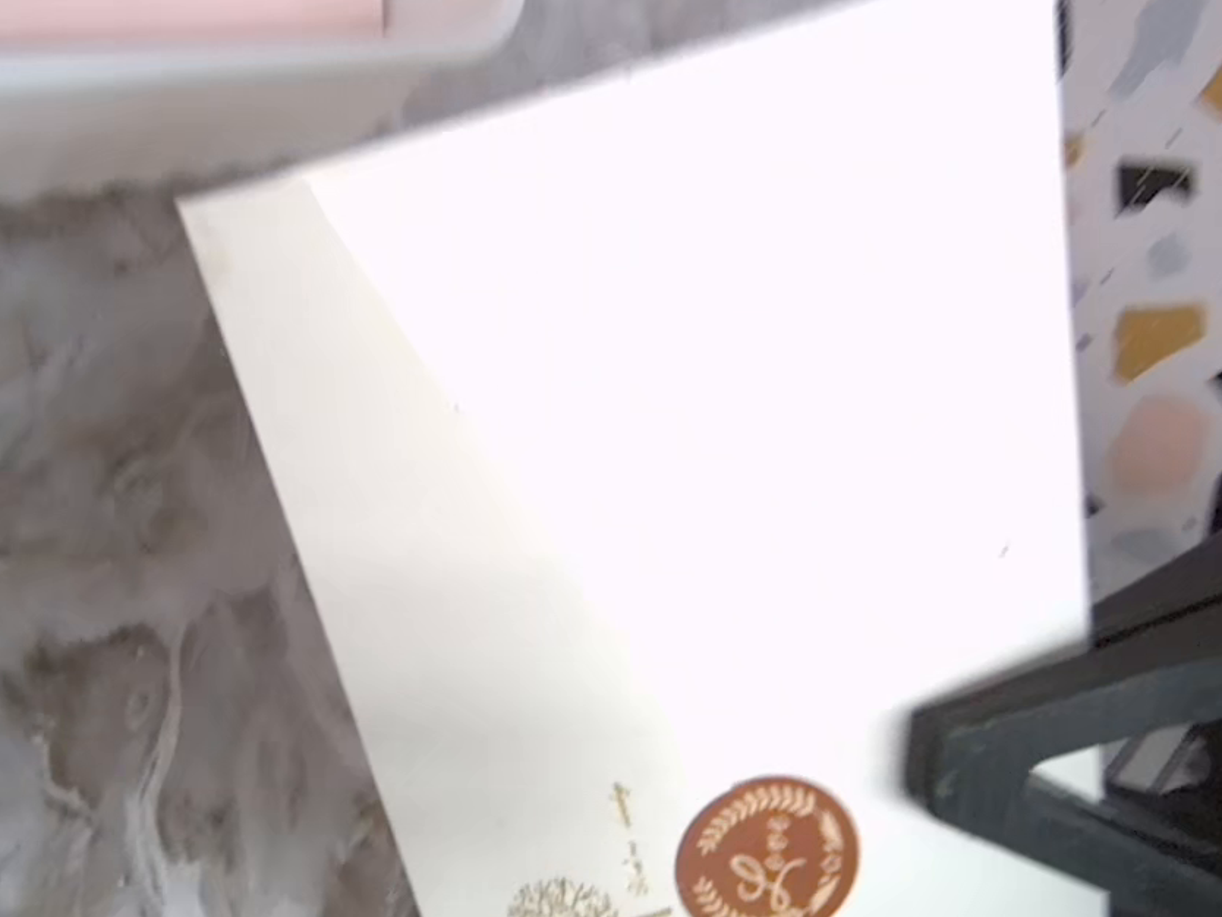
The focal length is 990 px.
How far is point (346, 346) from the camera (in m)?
0.124
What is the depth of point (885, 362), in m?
0.133
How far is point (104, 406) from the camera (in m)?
0.219
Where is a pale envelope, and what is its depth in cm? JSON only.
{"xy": [648, 343], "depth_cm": 12.7}
